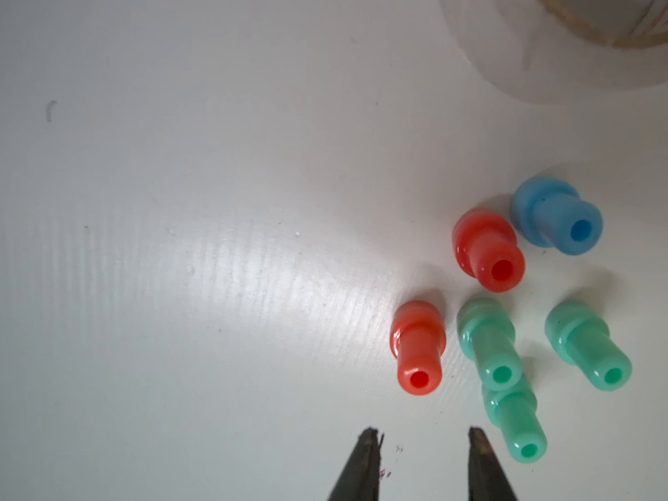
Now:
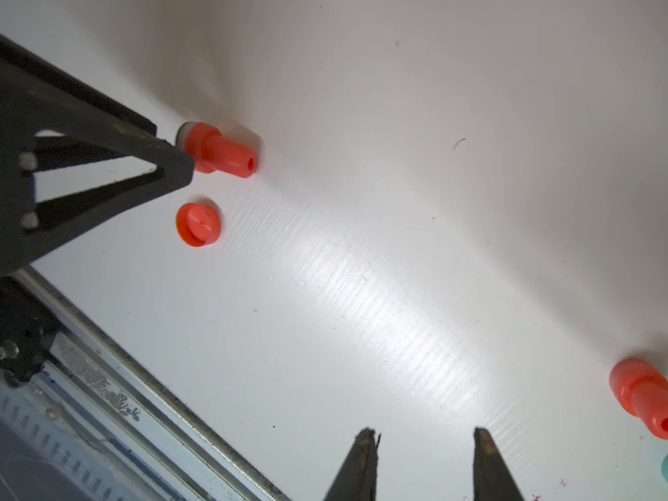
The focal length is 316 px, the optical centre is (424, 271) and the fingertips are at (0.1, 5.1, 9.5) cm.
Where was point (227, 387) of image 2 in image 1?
out of view
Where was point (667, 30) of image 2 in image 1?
out of view
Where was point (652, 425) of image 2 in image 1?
[403, 382]
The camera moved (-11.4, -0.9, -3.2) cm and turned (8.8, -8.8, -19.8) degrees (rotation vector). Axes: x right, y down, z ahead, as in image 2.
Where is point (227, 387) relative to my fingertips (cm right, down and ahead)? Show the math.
Match in image 1: out of view, so can't triangulate
Estimated depth ≈ 22.6 cm
Right of the camera ≈ -14.1 cm
Down from the camera ≈ 7.8 cm
Offset = (right, down, depth) - fingertips = (-14.1, 7.8, 22.6) - (0.1, 5.1, 9.5) = (-14.2, 2.7, 13.1) cm
Between the fingers? no
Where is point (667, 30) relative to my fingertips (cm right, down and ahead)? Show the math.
Match in image 1: out of view, so can't triangulate
Estimated depth ≈ 15.1 cm
Right of the camera ≈ 11.6 cm
Down from the camera ≈ -10.8 cm
Offset = (right, down, depth) - fingertips = (11.6, -10.8, 15.1) - (0.1, 5.1, 9.5) = (11.5, -15.9, 5.6) cm
Between the fingers? no
